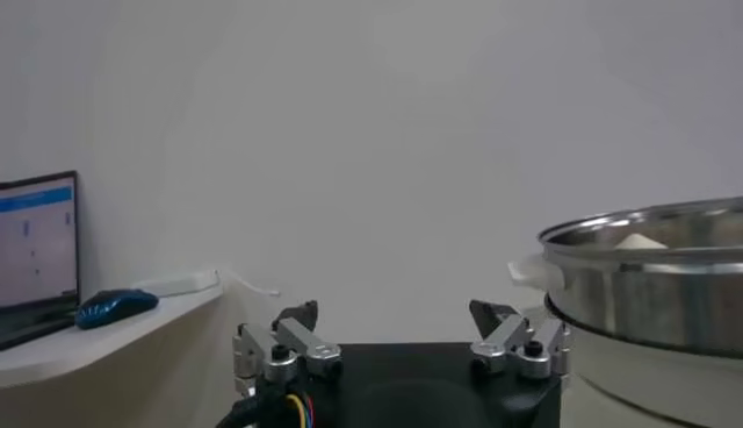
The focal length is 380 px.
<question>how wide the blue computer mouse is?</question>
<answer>about 3.7 centimetres</answer>
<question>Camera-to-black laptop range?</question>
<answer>about 66.0 centimetres</answer>
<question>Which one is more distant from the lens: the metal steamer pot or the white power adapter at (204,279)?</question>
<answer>the white power adapter</answer>
